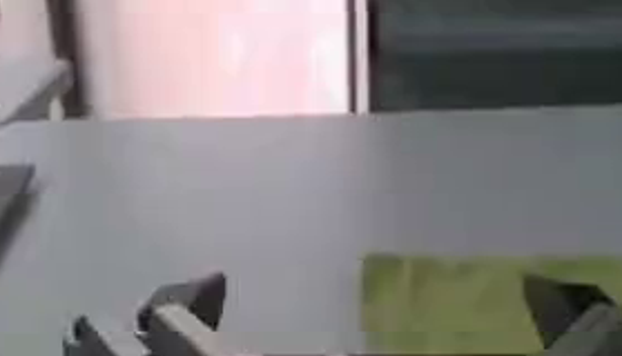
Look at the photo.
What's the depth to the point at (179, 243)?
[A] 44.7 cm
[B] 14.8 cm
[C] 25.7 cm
[A]
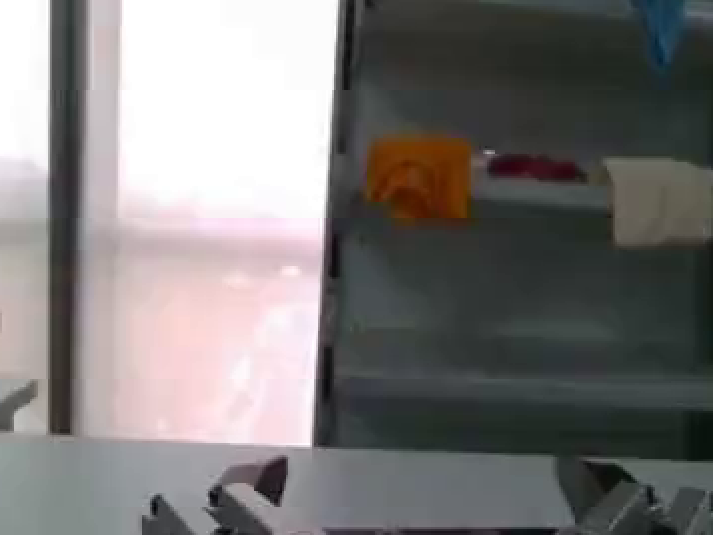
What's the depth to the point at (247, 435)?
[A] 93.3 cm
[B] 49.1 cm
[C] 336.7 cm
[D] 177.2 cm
[D]
